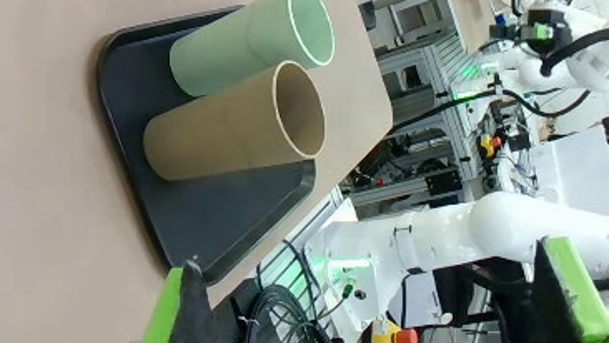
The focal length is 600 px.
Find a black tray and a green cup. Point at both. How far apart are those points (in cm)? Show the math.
Black tray: at (208, 220), depth ≈ 61.4 cm
Green cup: at (287, 25), depth ≈ 55.3 cm
Offset across the image ≈ 21.5 cm
Depth offset = 61.4 - 55.3 = 6.1 cm
Total distance = √(offset across the image² + depth offset²) = √(21.5² + 6.1²) = 22.3 cm
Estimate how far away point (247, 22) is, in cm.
57.7
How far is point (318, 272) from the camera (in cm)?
106.0
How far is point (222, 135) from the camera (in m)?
0.51
